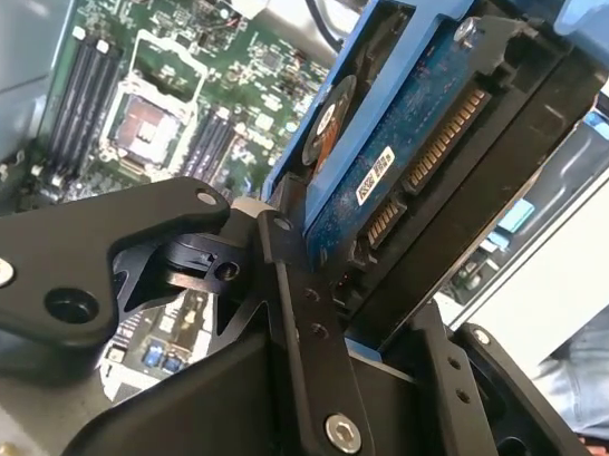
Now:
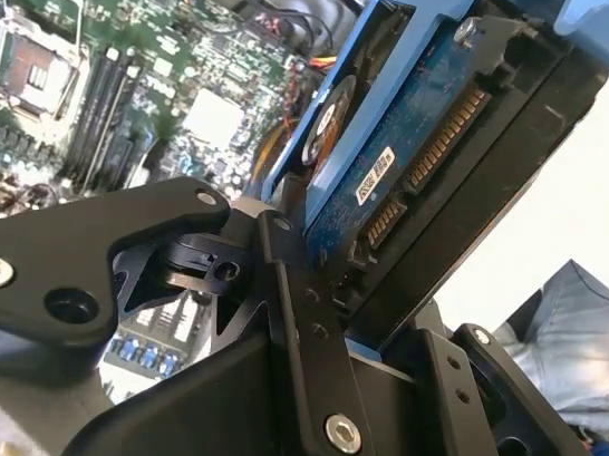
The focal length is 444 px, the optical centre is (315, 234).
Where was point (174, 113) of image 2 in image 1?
[270, 162]
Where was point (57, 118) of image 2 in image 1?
[160, 168]
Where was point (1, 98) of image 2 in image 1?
[111, 151]
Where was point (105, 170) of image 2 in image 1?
hidden
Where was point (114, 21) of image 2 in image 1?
[224, 82]
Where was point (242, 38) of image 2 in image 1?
hidden
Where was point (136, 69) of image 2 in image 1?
[240, 124]
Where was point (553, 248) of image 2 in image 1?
out of view
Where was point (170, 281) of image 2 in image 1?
on the gripper
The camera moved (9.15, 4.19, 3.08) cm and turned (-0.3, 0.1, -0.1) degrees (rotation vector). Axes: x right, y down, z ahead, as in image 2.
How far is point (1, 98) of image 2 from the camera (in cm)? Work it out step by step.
Match in image 1: (111, 151)
Lens distortion: small
With the camera's turn undone = (111, 151) rotated by (0.3, -0.1, 0.1) degrees = (110, 148)
Parallax in x = 110 − 1 = 109 px
Pixels from centre = 110 − 315 = -205 px
Depth = (focal length × move right − pixels from centre × move ahead) ÷ parallax = (444 × 9.15 − (-205) × 3.08) ÷ 109 = (4062.6 − (-631.4)) ÷ 109 = 4694 ÷ 109 = 43.1 cm
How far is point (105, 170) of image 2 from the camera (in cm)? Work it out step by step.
Match in image 1: hidden, so can't triangulate
Depth ≈ 46.0 cm
